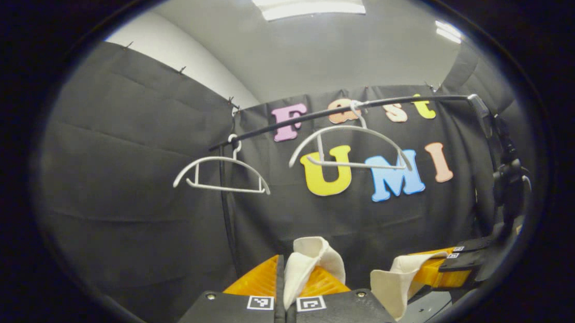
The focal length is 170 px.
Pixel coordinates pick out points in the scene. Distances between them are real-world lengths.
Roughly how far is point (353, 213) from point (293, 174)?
478 mm

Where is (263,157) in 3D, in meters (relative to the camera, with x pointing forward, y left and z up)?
(1.220, 0.181, 0.036)

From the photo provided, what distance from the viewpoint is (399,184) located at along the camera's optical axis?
2.807 ft

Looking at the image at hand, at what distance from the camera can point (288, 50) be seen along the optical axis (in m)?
1.86

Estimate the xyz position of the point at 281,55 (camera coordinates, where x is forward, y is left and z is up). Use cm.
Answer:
(195.1, 7.7, 176.3)

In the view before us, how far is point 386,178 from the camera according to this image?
90.3 cm

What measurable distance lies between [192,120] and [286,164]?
2.483ft

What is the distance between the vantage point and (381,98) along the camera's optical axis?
1054 mm

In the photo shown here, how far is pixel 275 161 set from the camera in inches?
46.37

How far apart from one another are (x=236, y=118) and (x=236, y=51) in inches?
56.27

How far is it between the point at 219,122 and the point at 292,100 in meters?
0.68

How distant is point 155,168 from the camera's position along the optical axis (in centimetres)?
63.7

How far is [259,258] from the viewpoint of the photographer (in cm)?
89.3

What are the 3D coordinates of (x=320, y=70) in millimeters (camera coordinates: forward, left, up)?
(2196, -518, 1639)

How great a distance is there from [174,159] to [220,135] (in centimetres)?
52.5

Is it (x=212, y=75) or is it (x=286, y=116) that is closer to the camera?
(x=286, y=116)

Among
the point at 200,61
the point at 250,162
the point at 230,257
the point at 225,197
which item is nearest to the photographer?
the point at 225,197

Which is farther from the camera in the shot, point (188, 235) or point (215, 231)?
point (215, 231)

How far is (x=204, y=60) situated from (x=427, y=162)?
2654 millimetres

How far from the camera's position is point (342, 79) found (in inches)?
92.40

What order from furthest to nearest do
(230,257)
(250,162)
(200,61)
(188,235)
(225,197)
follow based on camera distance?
(200,61), (250,162), (230,257), (188,235), (225,197)

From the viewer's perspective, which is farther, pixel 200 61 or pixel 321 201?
pixel 200 61

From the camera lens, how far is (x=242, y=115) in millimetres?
1519
